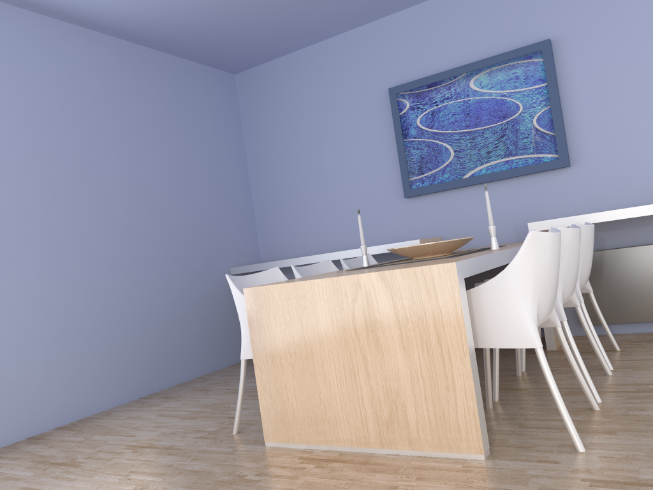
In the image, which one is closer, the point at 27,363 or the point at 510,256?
the point at 510,256

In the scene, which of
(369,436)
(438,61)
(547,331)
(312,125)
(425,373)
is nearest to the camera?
(425,373)

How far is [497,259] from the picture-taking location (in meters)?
2.53

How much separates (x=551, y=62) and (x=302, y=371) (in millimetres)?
2906

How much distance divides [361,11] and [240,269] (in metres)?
2.37

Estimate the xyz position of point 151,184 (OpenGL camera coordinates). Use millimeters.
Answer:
(-1367, 471, -4417)

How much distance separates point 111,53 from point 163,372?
2442mm

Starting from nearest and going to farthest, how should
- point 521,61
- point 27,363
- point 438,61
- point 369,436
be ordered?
point 369,436 → point 27,363 → point 521,61 → point 438,61

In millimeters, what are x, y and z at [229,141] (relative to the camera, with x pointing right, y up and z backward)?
(-910, 963, -5290)

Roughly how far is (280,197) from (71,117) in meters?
1.98

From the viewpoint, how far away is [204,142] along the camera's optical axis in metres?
5.00

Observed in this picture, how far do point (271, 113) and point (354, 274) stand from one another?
338cm

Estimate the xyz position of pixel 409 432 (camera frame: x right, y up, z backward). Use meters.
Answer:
(0.32, -0.72, -2.18)

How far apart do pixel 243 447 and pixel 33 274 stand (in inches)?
73.7

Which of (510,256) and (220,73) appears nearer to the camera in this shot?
(510,256)

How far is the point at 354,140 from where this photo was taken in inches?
192

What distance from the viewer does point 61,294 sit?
12.0 feet

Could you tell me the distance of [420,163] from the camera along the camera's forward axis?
449 cm

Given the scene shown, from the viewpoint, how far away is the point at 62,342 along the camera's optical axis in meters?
3.62

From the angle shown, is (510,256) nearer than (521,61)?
Yes

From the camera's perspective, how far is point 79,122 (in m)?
3.94

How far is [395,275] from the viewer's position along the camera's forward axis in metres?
2.17

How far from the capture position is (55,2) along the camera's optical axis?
367 centimetres
